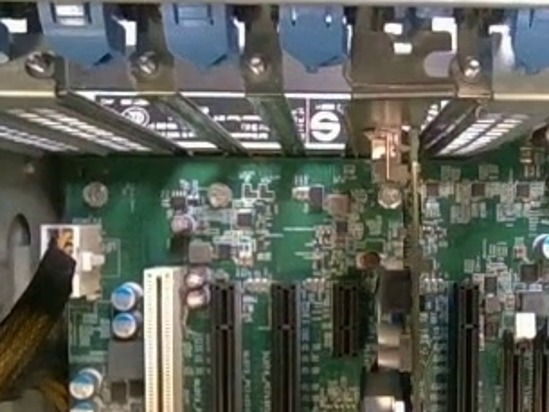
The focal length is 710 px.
Which object has the greater depth, the spot at pixel column 177, row 315 or the spot at pixel column 195, row 123?
1: the spot at pixel column 177, row 315
2: the spot at pixel column 195, row 123
=> 1: the spot at pixel column 177, row 315
What's the depth of the spot at pixel column 368, row 322 in this frame?
1: 375 mm
2: 242 mm
=> 2: 242 mm
The spot at pixel column 26, row 153 vs the spot at pixel column 186, row 134: is the first one nearer the camera?
1: Yes
2: No
=> 2: No
Say the depth of the spot at pixel column 528, row 261.
1: 1190 mm
2: 239 mm
3: 697 mm
4: 409 mm
=> 2: 239 mm
Can you tell how far the spot at pixel column 47, row 211 is from the camera?
1: 161 mm
2: 416 mm
3: 258 mm
=> 3: 258 mm
